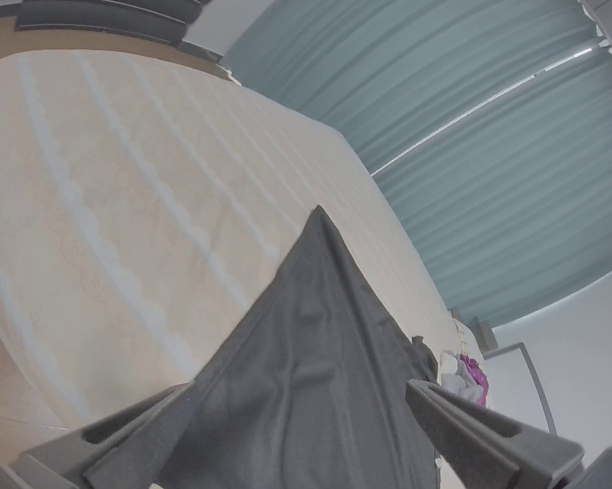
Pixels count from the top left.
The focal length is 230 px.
Input: Distance of the surface at x=150, y=315 from the lens? A rough figure will do. Spell it out.
Output: Thirteen centimetres.
Input: Could you estimate how far the surface at x=476, y=209 is from the camera? A rough figure will do. Spell it out.
Output: One hundred forty centimetres.
Input: If you stretched a string from the surface at x=150, y=315 straight to the surface at x=439, y=258, how long would it be? A rough figure will do. Spell it out.
Output: One hundred ninety-one centimetres.
Input: How far into the scene is the surface at x=458, y=186, counting from the camera? A rough figure will do. Spell it out.
Output: One hundred forty-one centimetres.
Input: What's the depth to the surface at x=480, y=357? A rough figure will do. Spell it out.
Output: One hundred twenty-two centimetres.
